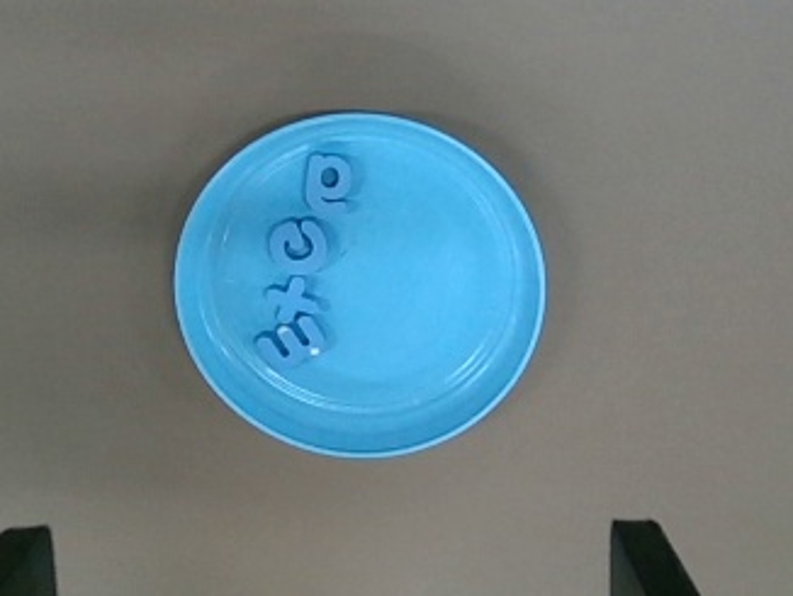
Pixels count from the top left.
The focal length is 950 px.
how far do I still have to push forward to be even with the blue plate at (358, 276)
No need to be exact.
The blue plate at (358, 276): 36 cm.
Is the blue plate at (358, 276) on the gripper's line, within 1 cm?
no
